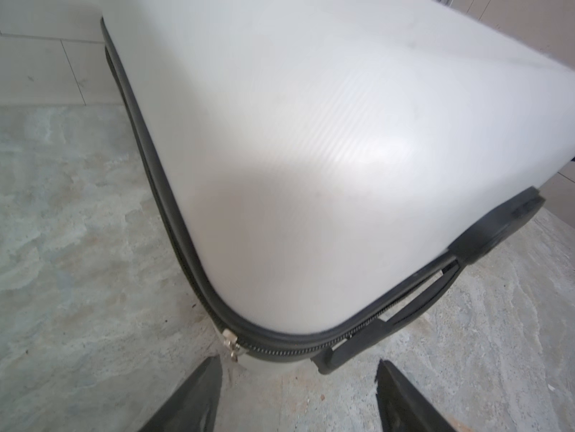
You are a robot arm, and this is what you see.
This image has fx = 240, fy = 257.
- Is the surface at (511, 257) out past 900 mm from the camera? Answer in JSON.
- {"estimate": false}
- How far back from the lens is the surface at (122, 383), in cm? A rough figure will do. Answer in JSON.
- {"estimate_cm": 17}
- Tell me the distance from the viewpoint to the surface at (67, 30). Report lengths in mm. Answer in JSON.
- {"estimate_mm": 391}
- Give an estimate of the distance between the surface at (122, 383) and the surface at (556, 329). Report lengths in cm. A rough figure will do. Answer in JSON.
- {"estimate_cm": 46}
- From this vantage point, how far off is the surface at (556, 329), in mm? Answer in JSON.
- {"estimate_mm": 275}
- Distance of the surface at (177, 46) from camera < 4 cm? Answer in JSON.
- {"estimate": false}
